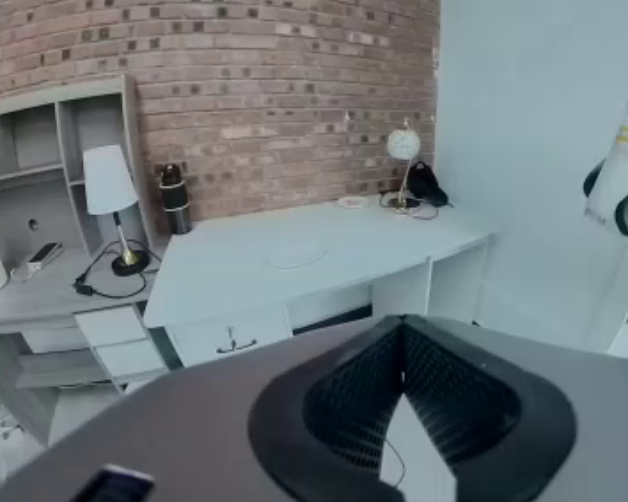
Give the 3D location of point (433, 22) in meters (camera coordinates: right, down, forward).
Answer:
(0.540, -1.169, 0.955)

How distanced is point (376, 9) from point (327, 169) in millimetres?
792

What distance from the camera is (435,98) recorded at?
116.4 centimetres

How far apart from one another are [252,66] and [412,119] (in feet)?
2.648

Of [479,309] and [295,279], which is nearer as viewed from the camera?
[295,279]

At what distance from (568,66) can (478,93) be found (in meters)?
0.445

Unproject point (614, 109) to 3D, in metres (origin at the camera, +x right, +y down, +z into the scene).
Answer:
(0.871, -0.392, 0.387)

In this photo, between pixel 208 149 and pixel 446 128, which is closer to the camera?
pixel 208 149

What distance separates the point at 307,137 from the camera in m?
1.108

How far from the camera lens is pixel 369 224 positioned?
3.371 feet

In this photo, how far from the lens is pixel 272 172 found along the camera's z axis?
1142 millimetres

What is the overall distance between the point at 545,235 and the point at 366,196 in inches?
33.53

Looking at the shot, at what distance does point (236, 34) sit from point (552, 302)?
5.344ft

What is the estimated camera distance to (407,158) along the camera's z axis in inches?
37.19

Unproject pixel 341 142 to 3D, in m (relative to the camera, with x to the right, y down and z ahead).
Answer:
(0.108, -0.488, 1.157)

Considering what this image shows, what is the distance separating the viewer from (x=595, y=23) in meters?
0.325

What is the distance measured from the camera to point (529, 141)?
0.722m

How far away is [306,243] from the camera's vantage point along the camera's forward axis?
36.08 inches

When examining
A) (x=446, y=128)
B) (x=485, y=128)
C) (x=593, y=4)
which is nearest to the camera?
(x=593, y=4)

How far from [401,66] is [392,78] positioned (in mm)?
84

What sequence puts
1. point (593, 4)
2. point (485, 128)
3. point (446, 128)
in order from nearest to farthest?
point (593, 4) → point (485, 128) → point (446, 128)

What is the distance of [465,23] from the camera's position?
821 millimetres

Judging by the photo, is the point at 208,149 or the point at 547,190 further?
the point at 208,149
